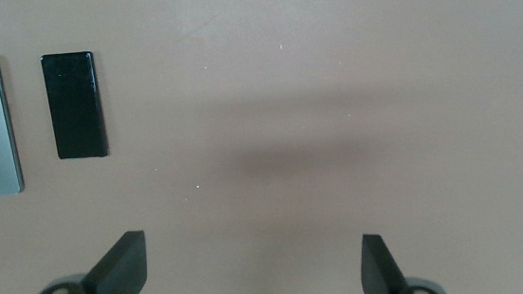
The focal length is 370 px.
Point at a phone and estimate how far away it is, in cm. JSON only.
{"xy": [69, 76], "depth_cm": 53.2}
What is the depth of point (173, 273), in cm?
60.4
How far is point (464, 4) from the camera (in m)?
0.53
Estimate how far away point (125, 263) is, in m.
0.13
